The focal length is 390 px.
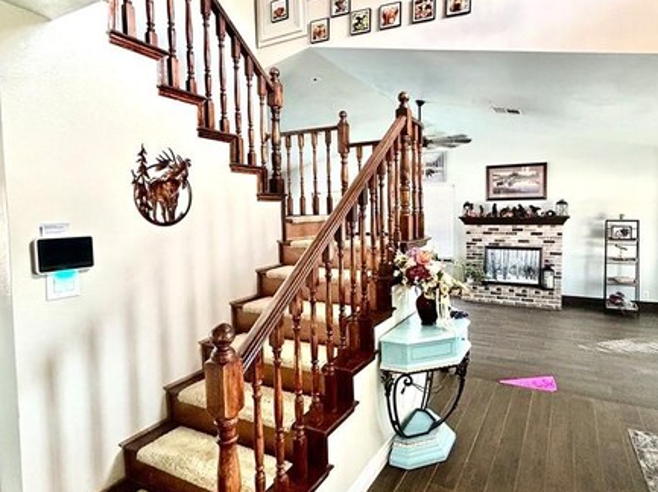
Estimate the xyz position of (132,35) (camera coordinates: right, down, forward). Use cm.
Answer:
(-103, -113, 223)

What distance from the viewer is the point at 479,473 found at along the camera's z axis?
238 centimetres

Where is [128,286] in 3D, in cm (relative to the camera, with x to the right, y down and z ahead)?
(-103, 21, 224)

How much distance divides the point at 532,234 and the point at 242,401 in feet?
21.7

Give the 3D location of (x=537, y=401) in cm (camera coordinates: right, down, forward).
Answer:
(179, 133, 320)

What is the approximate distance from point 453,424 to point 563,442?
2.50ft

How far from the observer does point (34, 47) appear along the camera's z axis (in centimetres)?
186

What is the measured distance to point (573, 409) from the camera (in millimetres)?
3035

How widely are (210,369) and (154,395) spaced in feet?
3.98

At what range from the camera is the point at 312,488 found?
1.81 m

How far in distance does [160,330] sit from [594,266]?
6797mm

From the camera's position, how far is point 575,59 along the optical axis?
2883 millimetres

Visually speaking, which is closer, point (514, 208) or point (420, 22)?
point (420, 22)

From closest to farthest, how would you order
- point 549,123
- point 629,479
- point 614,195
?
point 629,479 < point 549,123 < point 614,195

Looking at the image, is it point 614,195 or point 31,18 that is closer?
point 31,18

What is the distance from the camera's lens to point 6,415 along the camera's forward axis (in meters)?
1.97

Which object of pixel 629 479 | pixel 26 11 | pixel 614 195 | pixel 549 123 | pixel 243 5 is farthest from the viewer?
pixel 614 195

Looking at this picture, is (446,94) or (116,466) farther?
(446,94)

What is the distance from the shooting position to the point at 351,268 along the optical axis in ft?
7.45

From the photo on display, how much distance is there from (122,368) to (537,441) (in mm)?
2678

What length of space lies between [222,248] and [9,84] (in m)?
1.35

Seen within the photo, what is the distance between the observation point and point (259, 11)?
14.4ft

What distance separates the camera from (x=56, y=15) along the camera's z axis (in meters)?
1.84
